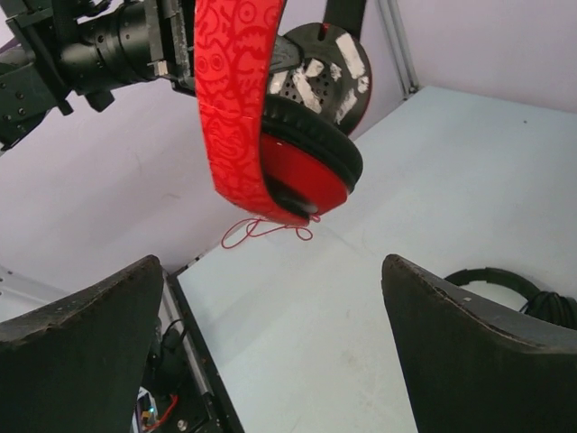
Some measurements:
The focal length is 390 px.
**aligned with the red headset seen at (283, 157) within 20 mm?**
yes

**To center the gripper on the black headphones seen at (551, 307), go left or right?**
Right, I think.

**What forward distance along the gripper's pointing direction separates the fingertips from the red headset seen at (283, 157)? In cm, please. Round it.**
About 6 cm.

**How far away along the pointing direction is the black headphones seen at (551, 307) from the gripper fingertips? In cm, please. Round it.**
Around 9 cm to go.

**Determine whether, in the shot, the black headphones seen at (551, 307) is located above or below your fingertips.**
In the shot, the black headphones seen at (551, 307) is below the fingertips.

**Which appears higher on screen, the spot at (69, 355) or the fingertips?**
In the 2D image, the fingertips appear higher than the spot at (69, 355).

